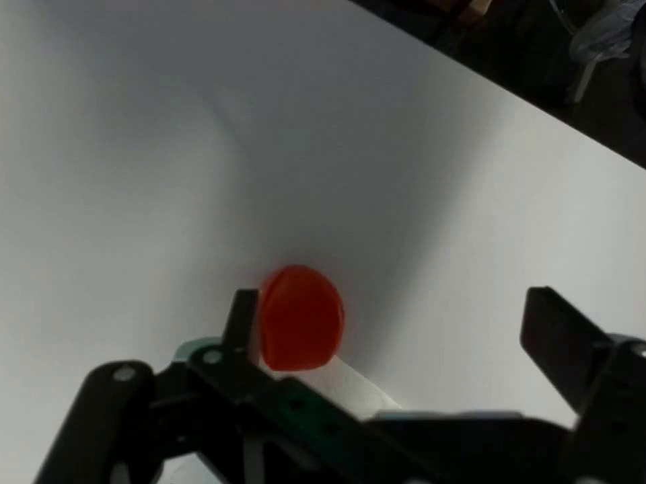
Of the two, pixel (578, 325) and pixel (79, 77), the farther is pixel (79, 77).
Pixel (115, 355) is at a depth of 29 cm.
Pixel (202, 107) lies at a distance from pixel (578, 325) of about 22 cm.
